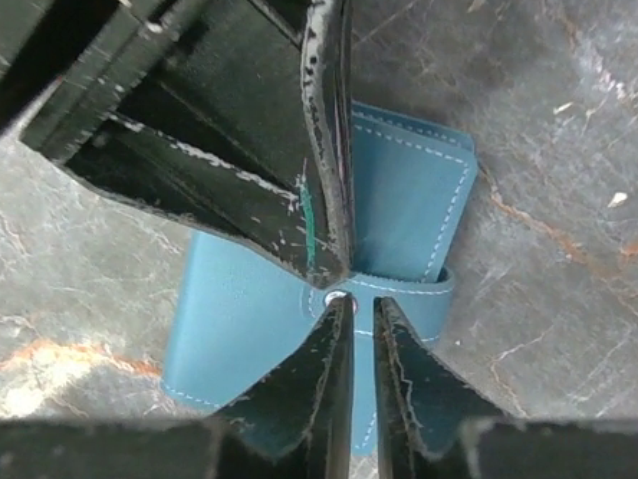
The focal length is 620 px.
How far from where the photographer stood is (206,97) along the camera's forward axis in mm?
135

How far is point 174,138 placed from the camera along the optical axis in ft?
0.44

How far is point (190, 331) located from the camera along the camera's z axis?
0.659 ft

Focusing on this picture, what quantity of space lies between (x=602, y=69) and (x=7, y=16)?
0.495ft

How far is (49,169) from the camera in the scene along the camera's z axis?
0.21 meters

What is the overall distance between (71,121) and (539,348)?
0.15 m

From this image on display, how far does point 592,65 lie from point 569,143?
2.3cm

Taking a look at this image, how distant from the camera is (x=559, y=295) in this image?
195 mm

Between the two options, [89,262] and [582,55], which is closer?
[582,55]

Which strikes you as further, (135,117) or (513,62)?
(513,62)

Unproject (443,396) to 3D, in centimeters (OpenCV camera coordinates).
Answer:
(1.7, 2.2, 8.4)

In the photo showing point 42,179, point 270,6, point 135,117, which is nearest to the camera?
point 270,6

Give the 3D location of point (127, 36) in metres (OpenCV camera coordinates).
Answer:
(-0.033, -0.035, 0.110)

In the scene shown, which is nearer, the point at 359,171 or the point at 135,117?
the point at 135,117

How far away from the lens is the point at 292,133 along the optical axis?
5.43 inches

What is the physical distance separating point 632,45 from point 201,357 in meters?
0.16

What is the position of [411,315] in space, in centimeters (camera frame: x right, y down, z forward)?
(2.8, 2.3, 18.3)

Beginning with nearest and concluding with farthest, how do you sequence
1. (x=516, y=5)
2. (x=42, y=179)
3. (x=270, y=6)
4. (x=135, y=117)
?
(x=270, y=6), (x=135, y=117), (x=516, y=5), (x=42, y=179)

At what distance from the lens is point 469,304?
20.0 centimetres

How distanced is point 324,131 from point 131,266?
4.41 inches

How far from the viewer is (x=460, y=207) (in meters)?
0.18

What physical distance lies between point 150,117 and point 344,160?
4.4 cm

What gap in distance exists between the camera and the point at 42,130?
129mm
